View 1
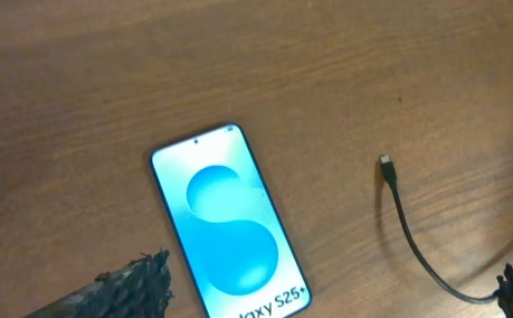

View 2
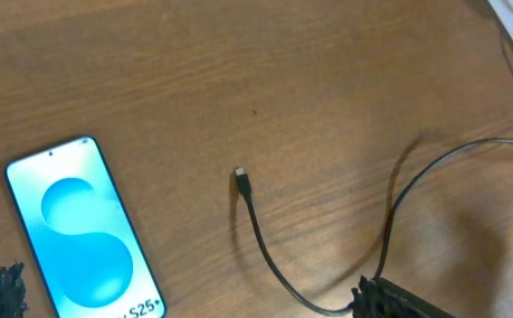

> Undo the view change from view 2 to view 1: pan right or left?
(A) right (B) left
(A) right
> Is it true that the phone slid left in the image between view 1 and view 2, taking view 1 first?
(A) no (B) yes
(B) yes
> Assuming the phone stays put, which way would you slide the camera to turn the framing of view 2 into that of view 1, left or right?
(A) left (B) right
(A) left
